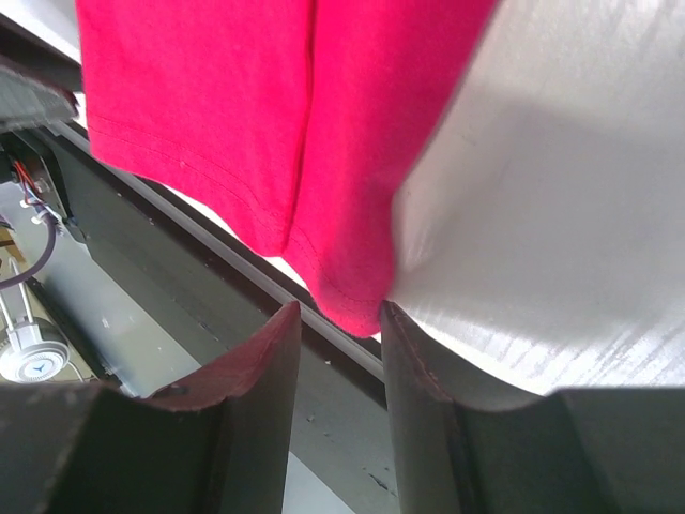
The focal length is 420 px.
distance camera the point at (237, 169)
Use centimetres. Roughly 15.9 cm.
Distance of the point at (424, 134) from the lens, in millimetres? 109 mm, roughly.
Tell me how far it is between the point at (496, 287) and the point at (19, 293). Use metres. It's about 0.793 m.
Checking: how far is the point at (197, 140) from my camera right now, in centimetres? Depth: 16.6 cm.
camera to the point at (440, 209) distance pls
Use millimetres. About 120 mm from the camera.
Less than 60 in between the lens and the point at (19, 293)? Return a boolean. True
